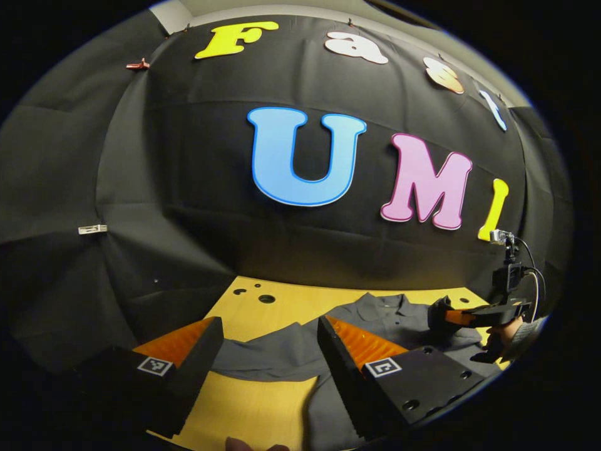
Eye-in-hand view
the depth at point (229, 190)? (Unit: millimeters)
It's 552 mm away.

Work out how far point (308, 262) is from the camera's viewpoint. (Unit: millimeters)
Depth: 668 mm.

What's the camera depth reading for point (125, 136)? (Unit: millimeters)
I'd say 388 mm.

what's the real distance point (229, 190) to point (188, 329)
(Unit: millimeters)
My estimate is 510 mm.

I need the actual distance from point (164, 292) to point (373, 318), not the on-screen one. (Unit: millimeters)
707 mm

